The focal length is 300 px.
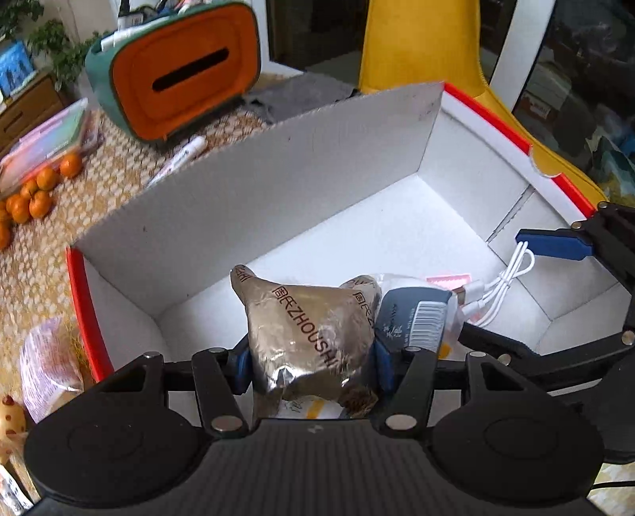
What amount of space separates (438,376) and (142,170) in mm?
339

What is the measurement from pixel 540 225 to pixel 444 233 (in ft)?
0.29

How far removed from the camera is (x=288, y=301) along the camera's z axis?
12.3 centimetres

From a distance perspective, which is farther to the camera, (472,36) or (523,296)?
(472,36)

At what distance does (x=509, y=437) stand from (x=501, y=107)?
0.48 metres

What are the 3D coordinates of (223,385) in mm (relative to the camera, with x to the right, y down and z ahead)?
(-26, 34, 77)

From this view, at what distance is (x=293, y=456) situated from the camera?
4.9 centimetres

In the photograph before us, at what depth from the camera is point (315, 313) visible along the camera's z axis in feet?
0.39

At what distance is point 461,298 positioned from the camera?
154mm

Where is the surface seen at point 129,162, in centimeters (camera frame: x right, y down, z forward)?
(-22.2, -12.2, 29.2)

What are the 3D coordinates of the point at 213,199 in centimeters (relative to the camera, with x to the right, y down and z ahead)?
(-5.6, -3.6, 15.6)

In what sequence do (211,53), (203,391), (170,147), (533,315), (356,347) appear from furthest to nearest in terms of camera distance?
(170,147) > (211,53) > (533,315) > (356,347) > (203,391)

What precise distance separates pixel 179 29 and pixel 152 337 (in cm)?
28.4

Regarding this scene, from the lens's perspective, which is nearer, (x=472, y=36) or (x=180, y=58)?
(x=180, y=58)

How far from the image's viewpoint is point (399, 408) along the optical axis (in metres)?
0.07

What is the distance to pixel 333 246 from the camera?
9.16 inches

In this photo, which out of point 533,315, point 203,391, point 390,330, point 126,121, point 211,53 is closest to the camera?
point 203,391

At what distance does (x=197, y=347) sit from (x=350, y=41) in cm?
214.6

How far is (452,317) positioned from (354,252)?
109 millimetres

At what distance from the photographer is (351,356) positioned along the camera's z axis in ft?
0.36

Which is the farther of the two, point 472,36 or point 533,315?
point 472,36

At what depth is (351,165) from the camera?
0.21 meters

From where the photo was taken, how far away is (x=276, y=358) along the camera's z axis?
4.14 inches
